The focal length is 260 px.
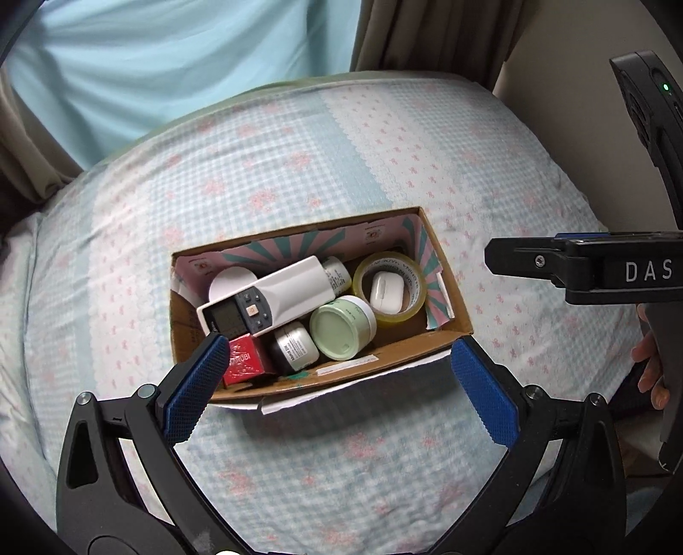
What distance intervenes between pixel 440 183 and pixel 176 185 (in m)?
0.518

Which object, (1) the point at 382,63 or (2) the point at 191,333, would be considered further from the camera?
(1) the point at 382,63

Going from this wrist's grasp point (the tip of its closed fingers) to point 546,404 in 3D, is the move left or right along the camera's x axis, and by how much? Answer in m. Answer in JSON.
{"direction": "right", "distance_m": 0.067}

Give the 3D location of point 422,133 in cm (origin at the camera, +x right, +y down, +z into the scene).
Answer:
(17.8, -28.4, 51.6)

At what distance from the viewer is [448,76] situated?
0.680 metres

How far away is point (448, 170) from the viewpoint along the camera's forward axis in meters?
0.472

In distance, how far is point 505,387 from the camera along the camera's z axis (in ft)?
0.233

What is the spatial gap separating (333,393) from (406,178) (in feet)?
1.238

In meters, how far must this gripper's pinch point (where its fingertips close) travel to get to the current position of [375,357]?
0.161

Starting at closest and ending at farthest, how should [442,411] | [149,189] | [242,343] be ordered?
1. [242,343]
2. [442,411]
3. [149,189]

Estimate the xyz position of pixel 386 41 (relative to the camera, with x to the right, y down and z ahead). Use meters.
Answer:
(0.138, -0.688, 0.600)

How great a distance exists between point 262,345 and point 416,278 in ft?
0.687

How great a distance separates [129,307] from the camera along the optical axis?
0.331 metres

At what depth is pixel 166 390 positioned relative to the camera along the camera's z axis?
6.9 cm

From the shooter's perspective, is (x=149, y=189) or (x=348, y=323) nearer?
(x=348, y=323)

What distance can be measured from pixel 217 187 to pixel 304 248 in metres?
0.244

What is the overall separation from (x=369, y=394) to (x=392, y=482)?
13.7cm

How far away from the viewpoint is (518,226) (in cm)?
43.0

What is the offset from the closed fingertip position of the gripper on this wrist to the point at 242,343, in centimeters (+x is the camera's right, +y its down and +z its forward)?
(-9.5, 4.4, 9.9)

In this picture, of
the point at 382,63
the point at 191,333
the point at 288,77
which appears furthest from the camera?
the point at 288,77

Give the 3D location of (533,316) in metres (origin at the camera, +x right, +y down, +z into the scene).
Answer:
(0.325, 0.093, 0.354)

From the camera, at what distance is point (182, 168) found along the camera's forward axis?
0.454 metres

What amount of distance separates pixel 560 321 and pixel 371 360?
1.235ft

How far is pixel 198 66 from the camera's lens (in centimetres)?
58.0

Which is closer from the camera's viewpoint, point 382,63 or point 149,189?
point 149,189

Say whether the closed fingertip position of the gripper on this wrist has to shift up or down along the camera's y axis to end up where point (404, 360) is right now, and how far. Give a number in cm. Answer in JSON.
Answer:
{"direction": "down", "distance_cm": 6.2}

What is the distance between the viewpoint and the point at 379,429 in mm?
287
